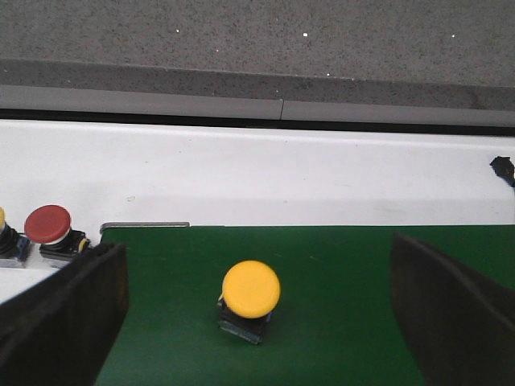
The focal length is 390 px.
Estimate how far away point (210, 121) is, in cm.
53.5
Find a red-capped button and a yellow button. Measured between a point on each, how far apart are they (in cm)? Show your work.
Red-capped button: pixel (47, 224), depth: about 35.1 cm
Yellow button: pixel (251, 287), depth: about 27.3 cm
Gap in the image plane: about 18.5 cm
Depth gap = 35.1 - 27.3 = 7.8 cm
Distance = sqrt(gap in the image plane^2 + depth gap^2) = sqrt(18.5^2 + 7.8^2) = 20.1 cm
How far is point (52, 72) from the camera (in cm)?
45.5
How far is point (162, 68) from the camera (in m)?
0.450
